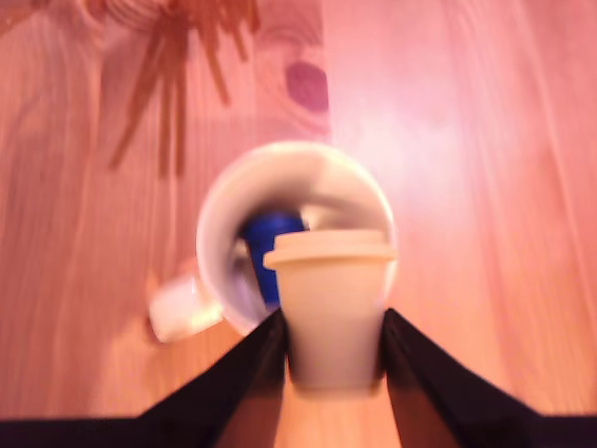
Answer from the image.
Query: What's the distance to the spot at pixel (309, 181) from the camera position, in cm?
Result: 22.2
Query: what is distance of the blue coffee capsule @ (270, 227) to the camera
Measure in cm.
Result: 23.3
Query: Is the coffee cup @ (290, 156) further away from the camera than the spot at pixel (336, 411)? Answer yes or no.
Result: no
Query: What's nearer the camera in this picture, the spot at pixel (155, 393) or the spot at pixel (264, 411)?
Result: spot at pixel (264, 411)
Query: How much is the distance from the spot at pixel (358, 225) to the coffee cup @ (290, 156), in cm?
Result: 4.7
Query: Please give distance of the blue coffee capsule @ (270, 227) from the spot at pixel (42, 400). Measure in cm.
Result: 14.7
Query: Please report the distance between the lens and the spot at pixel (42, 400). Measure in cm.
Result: 24.9
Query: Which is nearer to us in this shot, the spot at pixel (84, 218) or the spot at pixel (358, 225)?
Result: spot at pixel (358, 225)
